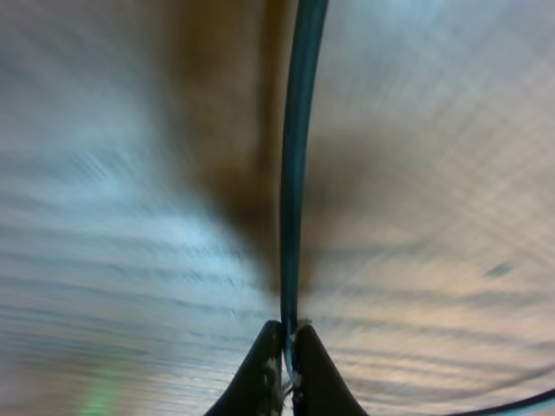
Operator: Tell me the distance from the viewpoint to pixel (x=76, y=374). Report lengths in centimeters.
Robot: It's roughly 12.0 cm from the lens.
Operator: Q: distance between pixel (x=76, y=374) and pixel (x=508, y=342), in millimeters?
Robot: Somewhere around 142 mm.
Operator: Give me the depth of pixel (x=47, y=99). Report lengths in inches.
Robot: 2.7 in from the camera.
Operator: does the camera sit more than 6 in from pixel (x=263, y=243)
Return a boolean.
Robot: false
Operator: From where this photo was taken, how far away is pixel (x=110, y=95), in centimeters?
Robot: Its depth is about 7.0 cm.
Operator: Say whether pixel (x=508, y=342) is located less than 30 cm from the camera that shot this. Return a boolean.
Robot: true
